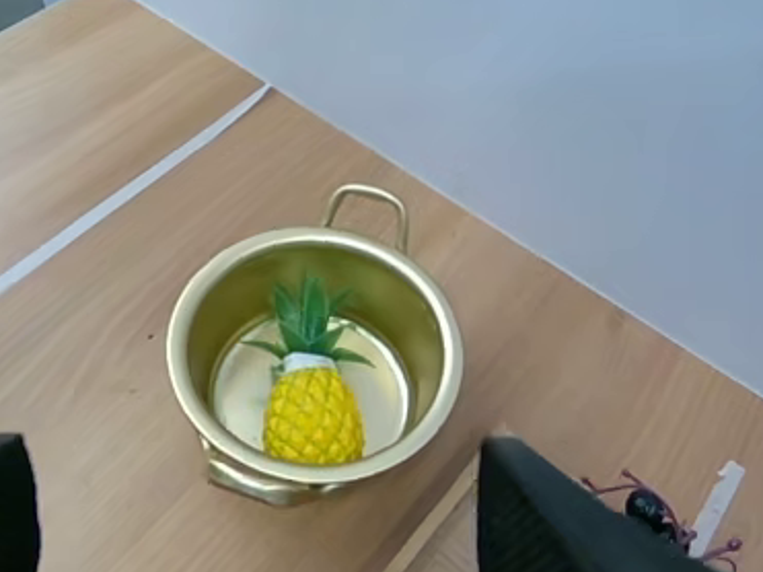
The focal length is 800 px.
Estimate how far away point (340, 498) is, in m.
0.467
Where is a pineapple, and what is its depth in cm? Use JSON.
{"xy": [311, 418], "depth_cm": 43.3}
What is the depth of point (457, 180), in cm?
60.1
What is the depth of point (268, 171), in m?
0.620
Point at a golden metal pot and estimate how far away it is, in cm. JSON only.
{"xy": [397, 311], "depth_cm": 50.3}
